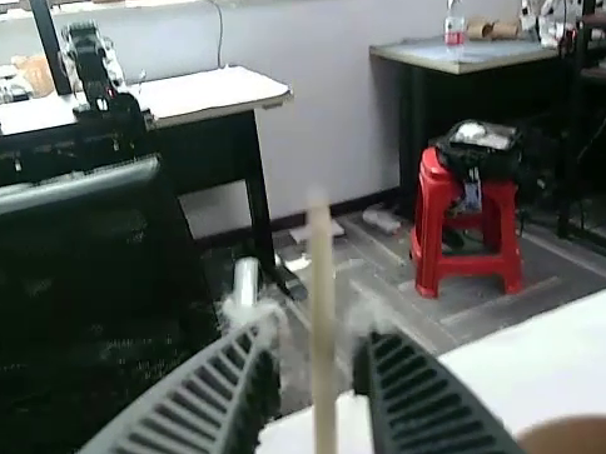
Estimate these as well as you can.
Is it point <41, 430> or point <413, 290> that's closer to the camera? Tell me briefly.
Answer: point <41, 430>
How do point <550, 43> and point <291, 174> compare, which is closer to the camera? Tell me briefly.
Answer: Point <550, 43> is closer to the camera.
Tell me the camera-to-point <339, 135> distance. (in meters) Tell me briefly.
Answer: Maybe 2.28 m.
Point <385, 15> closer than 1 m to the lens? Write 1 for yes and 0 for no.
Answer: 0
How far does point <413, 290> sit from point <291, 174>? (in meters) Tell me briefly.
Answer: Just about 0.76 m.
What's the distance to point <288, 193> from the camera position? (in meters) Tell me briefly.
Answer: Roughly 2.26 m from the viewpoint.
